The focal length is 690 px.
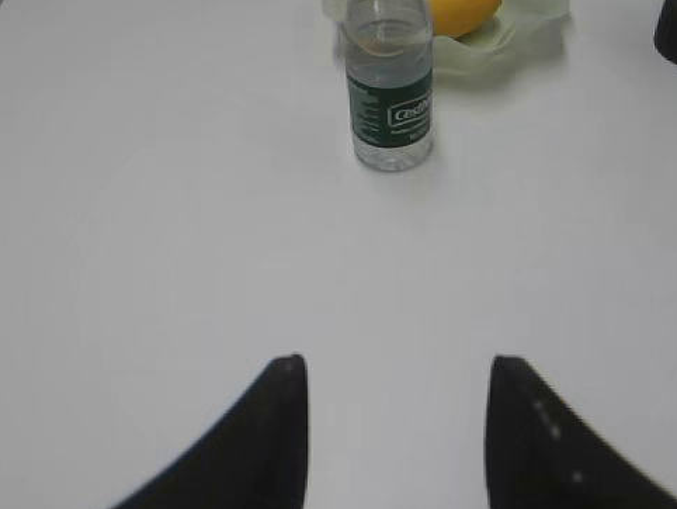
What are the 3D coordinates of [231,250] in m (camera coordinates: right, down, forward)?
(-0.069, -0.002, 0.452)

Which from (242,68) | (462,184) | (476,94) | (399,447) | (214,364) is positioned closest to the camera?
(399,447)

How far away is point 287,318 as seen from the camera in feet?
1.362

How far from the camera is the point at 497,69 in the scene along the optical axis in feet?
1.817

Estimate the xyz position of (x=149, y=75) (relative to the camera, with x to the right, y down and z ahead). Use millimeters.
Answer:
(-156, -149, 579)

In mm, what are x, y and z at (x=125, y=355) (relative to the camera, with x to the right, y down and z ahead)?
(-121, 57, 408)

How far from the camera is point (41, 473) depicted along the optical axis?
36.9 centimetres

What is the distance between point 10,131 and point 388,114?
0.298 meters

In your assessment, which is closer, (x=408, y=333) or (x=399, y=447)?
(x=399, y=447)

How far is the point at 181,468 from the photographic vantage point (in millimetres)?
85

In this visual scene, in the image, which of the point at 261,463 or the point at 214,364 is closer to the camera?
the point at 261,463

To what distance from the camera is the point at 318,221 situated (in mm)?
462

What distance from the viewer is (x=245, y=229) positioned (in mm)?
462

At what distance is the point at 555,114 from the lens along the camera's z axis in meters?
0.516

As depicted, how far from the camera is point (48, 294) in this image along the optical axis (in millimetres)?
441

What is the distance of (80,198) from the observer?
1.615 feet

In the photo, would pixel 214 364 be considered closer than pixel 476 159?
Yes

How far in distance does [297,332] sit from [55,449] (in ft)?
0.451

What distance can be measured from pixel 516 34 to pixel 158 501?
0.519 metres

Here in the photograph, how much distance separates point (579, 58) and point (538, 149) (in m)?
0.121

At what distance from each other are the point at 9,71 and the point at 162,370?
34.1 centimetres

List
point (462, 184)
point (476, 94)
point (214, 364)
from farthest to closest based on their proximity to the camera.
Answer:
point (476, 94)
point (462, 184)
point (214, 364)

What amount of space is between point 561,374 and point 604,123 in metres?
0.221
